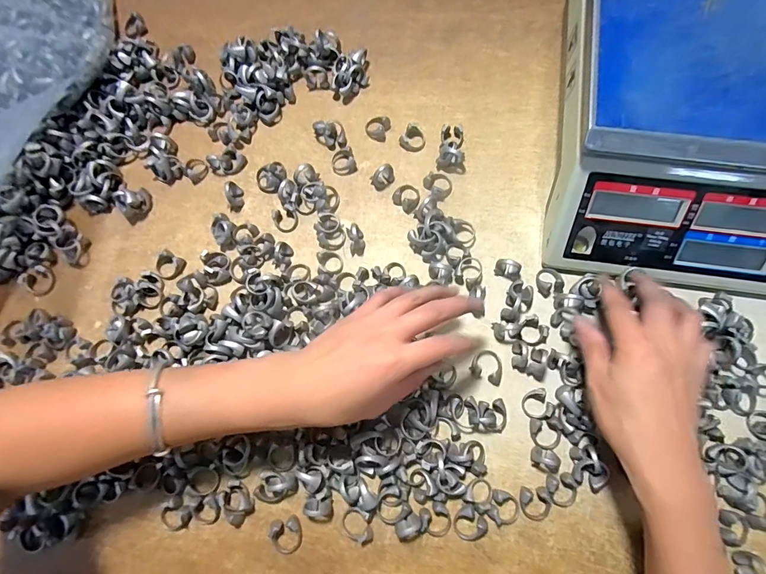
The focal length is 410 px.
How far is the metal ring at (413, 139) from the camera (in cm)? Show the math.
Opposite edges: (412, 123), (412, 152)
Physical size ≈ 2.9 cm
Size in pixels = 152 - 123 = 29 px
Depth = focal length × physical size / size in pixels = 410 × 2.9 / 29 = 41.0 cm
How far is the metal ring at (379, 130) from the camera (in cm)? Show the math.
Opposite edges: (364, 128), (390, 128)
Physical size ≈ 2.6 cm
Size in pixels = 390 - 364 = 26 px
Depth = focal length × physical size / size in pixels = 410 × 2.6 / 26 = 41.0 cm
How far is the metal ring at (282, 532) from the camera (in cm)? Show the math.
Opposite edges: (291, 515), (291, 553)
Physical size ≈ 3.0 cm
Size in pixels = 553 - 515 = 38 px
Depth = focal length × physical size / size in pixels = 410 × 3.0 / 38 = 32.4 cm
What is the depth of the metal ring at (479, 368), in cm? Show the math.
Opposite edges: (469, 366), (501, 379)
Physical size ≈ 2.9 cm
Size in pixels = √((501 - 469)² + (379 - 366)²) = 35 px
Depth = focal length × physical size / size in pixels = 410 × 2.9 / 35 = 34.0 cm
